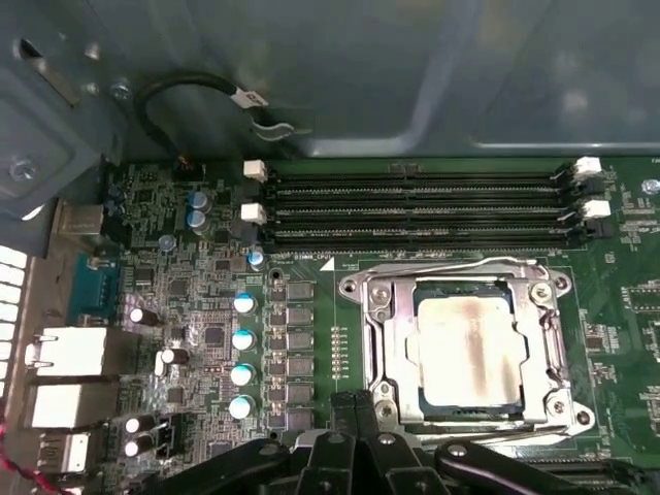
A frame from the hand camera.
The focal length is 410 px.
* **the cpu at (x=466, y=345) z-depth (centimeters):** 17
* **camera-to-spot at (x=354, y=357) distance (centimeters):** 17
* **the spot at (x=41, y=141) vs the spot at (x=71, y=476) nearer:** spot at (x=41, y=141)
* **viewer distance to the spot at (x=607, y=106) (centimeters):** 16
* **estimated depth of the spot at (x=95, y=22) (centimeters):** 12
* **distance camera to the spot at (x=78, y=58) (centimeters):** 13
